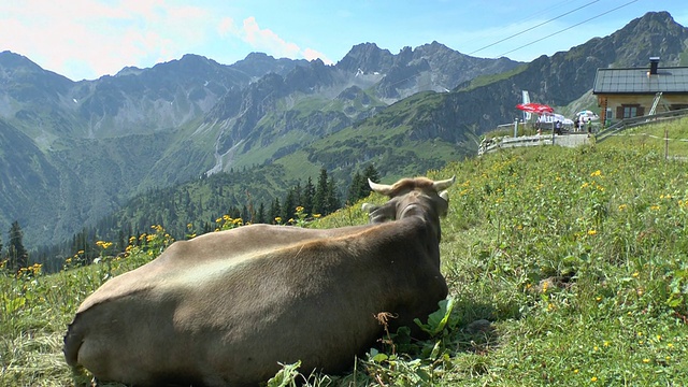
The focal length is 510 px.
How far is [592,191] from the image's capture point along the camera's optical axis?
10594 millimetres

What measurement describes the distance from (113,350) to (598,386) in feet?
15.1

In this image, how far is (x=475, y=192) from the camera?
16.2 meters

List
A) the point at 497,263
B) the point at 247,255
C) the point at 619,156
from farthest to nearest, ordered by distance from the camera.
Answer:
the point at 619,156 > the point at 497,263 > the point at 247,255

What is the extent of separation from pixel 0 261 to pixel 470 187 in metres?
13.9

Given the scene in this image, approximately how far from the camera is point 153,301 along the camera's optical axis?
5191mm

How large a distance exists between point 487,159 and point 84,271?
23.5 meters

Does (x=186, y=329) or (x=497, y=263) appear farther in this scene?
(x=497, y=263)

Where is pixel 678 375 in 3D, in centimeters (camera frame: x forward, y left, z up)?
(419, -278, -151)

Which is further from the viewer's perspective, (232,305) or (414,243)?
(414,243)

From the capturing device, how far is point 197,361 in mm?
4996

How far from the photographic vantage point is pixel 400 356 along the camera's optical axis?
18.5ft

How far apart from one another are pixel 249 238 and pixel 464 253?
15.8 feet

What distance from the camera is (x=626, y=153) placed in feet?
68.6

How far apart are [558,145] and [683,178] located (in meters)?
23.2

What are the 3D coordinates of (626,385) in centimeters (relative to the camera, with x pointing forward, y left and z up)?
(419, -234, -159)

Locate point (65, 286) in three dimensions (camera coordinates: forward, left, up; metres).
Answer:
(9.65, 5.33, -1.78)

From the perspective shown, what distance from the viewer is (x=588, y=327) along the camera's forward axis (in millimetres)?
5316

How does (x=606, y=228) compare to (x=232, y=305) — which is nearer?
(x=232, y=305)

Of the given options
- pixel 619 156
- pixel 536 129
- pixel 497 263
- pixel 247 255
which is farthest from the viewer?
pixel 536 129

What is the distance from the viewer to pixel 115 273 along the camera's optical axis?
10234mm

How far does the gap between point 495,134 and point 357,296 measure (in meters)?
47.9

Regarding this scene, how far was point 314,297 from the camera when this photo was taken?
5.30 meters
